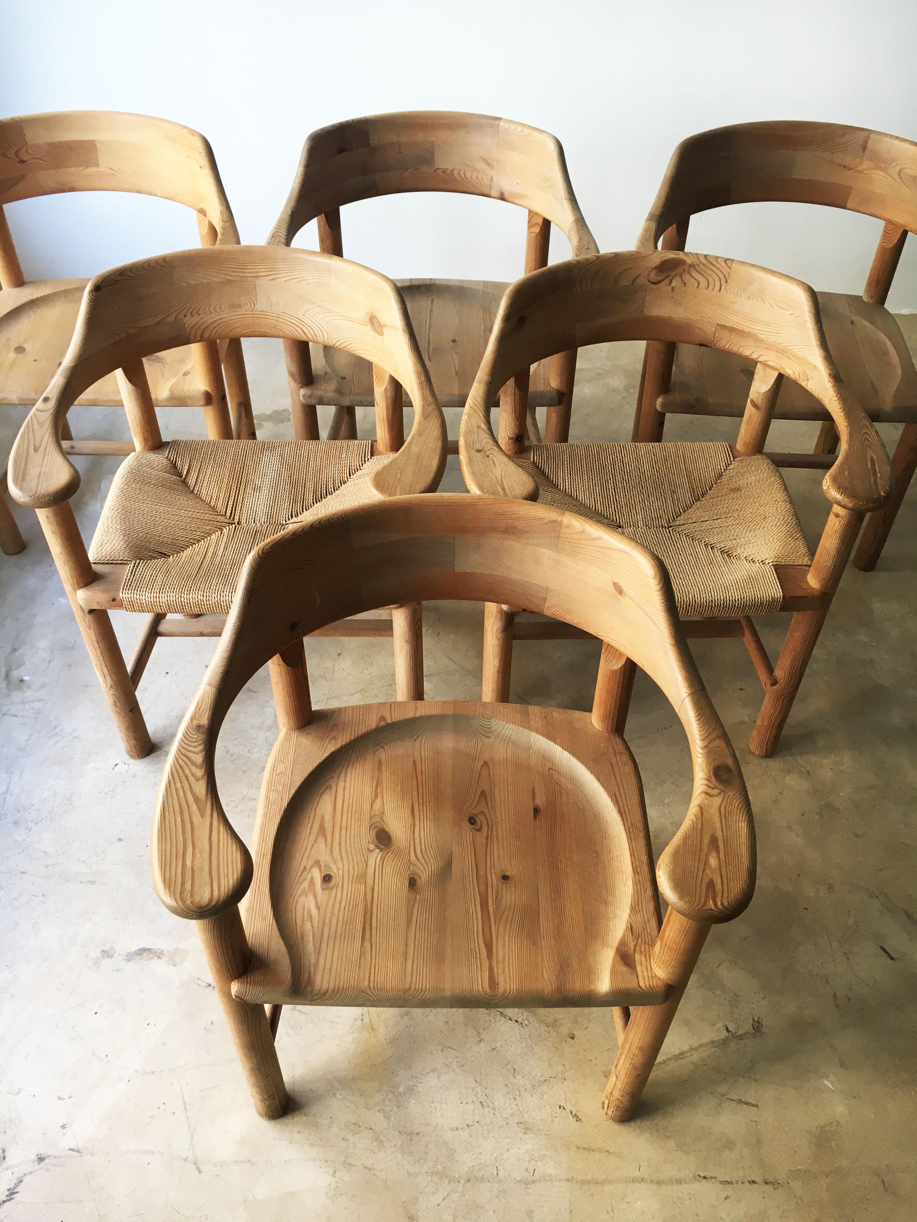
Tell me the distance between the woven cord seat at x=216, y=512 and the chair front leg at x=805, y=629. Answer in feet. A rough figure will do. Say it as you would aloud. Three feet.
Tell me which of the chair back top rail at x=455, y=568 and the woven cord seat at x=216, y=512 is more distant from the lens. The woven cord seat.
Find the distance between the chair with solid wood seat at x=450, y=798 and the camera. Answer in feet. A rough figure will do. Say it as you would aloud. Five feet.
How far back from the lens is the chair front leg at x=805, y=629 (feet)? A rough figure will do. Say it as you would aloud. Six feet.
How far is the wooden seat panel at x=450, y=863 from me, looking through this camera (feet)? A rough figure will do. Say it as you would aloud. Five feet.
is pixel x=718, y=461 behind pixel x=619, y=52 depth-wise
Reply YES or NO. NO.
Report the depth value at pixel x=15, y=983. Answer in feet. A rough figure will do. Say it as you would aloud. Six feet.
how far the chair back top rail at x=455, y=568 from the chair with solid wood seat at x=450, y=798
Answer in feet. A rough figure will do. Say it as you would aloud. One foot.
